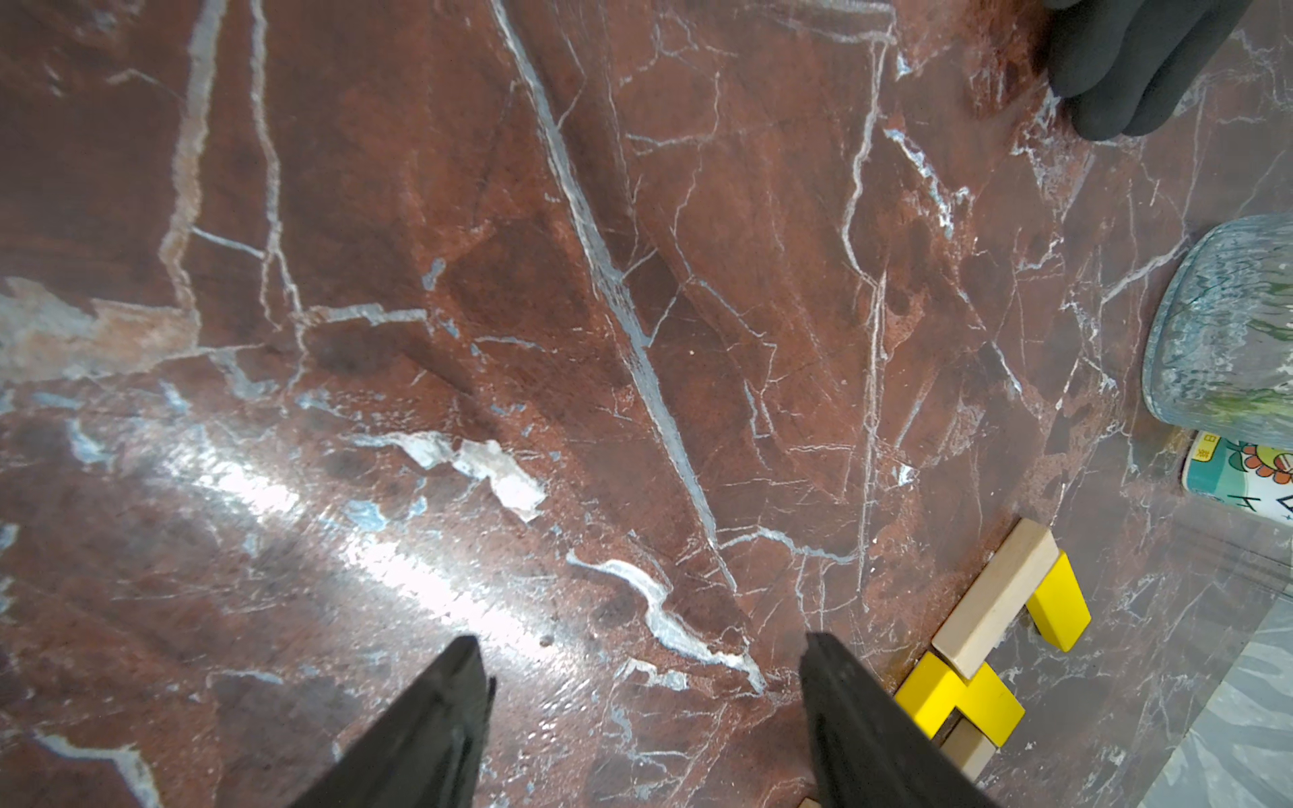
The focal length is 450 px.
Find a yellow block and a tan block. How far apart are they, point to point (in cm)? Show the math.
Yellow block: pixel (931, 691), depth: about 25.0 cm
Tan block: pixel (1025, 557), depth: about 25.5 cm
Offset in the image plane: about 8.9 cm
Depth offset = 25.5 - 25.0 = 0.5 cm
Distance = sqrt(offset in the image plane^2 + depth offset^2) = sqrt(8.9^2 + 0.5^2) = 8.9 cm
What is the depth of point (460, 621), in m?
0.143
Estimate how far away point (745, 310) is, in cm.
15.7
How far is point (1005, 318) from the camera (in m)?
0.216
